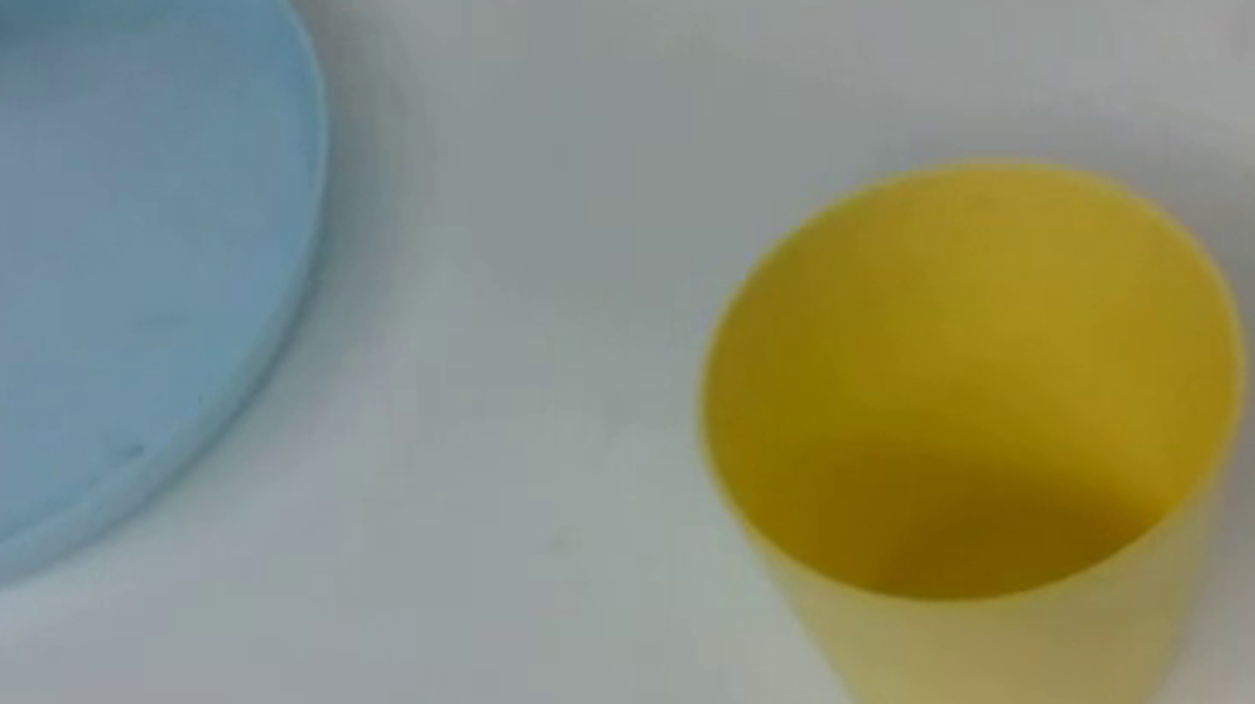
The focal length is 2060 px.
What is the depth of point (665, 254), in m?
0.43
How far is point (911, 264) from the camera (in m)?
0.33
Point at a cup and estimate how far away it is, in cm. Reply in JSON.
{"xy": [979, 381], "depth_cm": 35.8}
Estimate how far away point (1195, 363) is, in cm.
31.4
